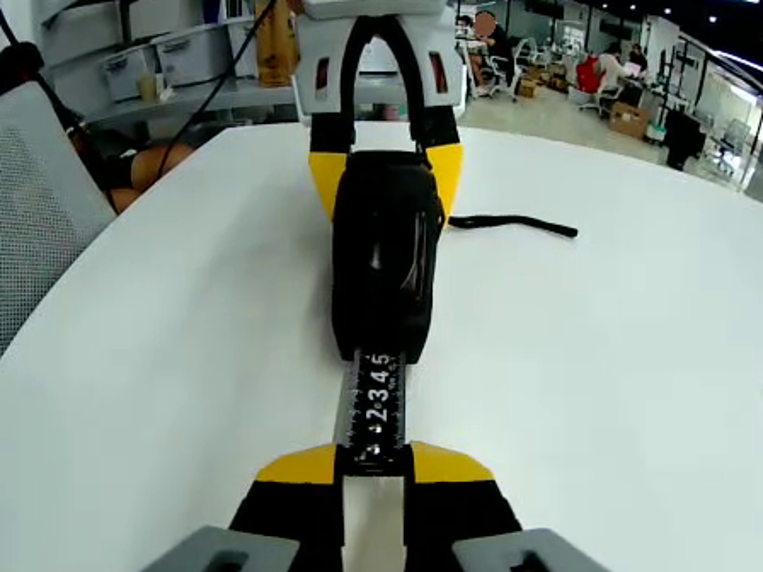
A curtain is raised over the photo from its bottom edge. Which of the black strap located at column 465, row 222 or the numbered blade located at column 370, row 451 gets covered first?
the numbered blade
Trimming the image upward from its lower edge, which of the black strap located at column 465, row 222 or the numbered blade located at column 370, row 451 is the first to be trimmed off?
the numbered blade
